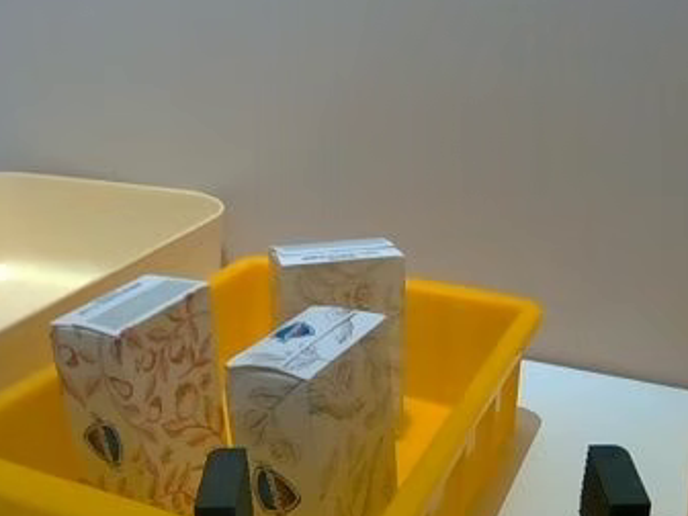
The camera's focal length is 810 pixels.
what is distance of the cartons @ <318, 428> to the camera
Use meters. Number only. 0.272
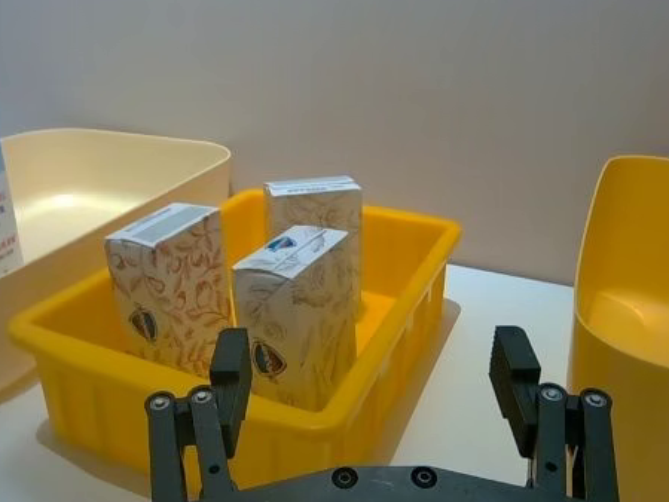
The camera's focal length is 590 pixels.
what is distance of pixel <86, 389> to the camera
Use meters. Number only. 0.279
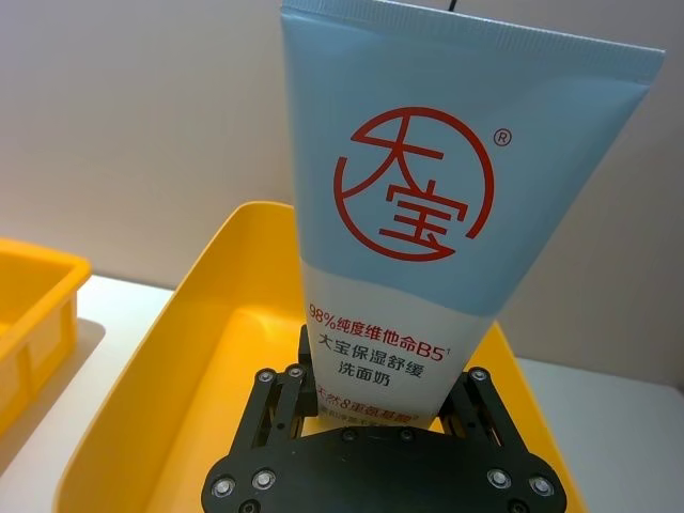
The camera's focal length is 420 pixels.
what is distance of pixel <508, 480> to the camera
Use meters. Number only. 0.108
